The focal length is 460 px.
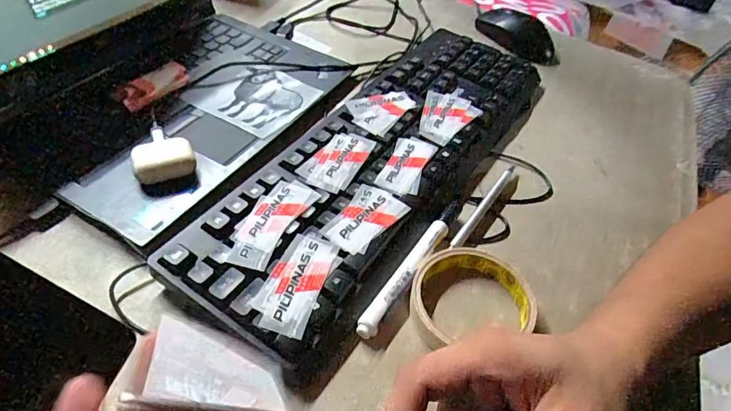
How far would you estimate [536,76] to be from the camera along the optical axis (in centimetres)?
54.9

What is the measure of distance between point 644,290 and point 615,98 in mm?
377

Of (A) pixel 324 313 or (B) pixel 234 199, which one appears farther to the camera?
(B) pixel 234 199

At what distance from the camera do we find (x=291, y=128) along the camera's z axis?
457 mm

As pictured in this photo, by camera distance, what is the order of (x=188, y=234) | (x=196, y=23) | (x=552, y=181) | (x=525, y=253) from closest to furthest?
(x=188, y=234), (x=525, y=253), (x=552, y=181), (x=196, y=23)

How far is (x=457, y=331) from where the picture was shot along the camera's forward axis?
33.0 cm

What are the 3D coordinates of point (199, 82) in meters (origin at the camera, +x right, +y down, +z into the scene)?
(-0.181, -0.134, 0.500)

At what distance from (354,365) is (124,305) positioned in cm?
16.7

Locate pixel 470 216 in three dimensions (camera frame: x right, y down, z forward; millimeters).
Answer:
(91, 10, 401)

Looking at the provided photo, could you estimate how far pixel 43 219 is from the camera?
1.211 ft

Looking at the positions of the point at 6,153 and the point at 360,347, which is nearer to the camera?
the point at 360,347

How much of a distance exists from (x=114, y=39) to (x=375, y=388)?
434 mm

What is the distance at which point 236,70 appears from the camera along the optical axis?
0.513m

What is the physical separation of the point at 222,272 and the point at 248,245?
0.027m

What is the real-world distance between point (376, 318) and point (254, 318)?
0.271 feet

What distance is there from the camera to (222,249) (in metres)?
0.327

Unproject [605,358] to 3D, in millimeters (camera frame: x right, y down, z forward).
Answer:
(118, 75, 226)

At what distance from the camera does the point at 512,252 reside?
376 millimetres

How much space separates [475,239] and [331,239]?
4.98 inches

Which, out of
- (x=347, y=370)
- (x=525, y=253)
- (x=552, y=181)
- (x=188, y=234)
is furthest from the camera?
(x=552, y=181)

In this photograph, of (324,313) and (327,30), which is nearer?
(324,313)

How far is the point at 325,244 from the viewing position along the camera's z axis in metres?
0.338

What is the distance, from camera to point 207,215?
34.6 centimetres
